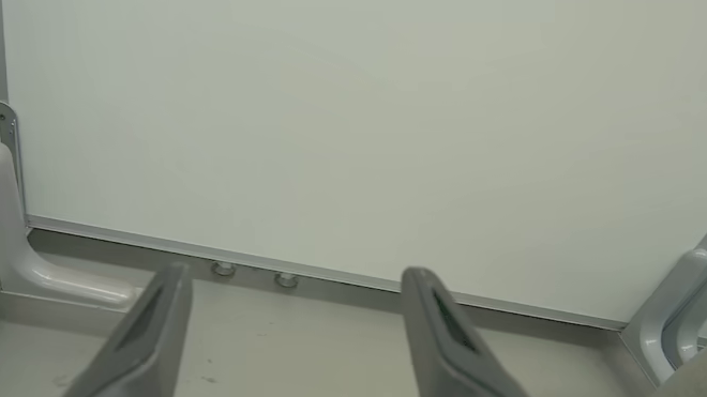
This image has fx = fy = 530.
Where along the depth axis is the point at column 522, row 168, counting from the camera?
72.0 centimetres
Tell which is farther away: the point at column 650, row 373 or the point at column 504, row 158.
The point at column 650, row 373
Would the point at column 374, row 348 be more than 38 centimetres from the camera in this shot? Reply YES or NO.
YES
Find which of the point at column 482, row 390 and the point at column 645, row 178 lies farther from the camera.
The point at column 645, row 178
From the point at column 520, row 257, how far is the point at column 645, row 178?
18.8 centimetres
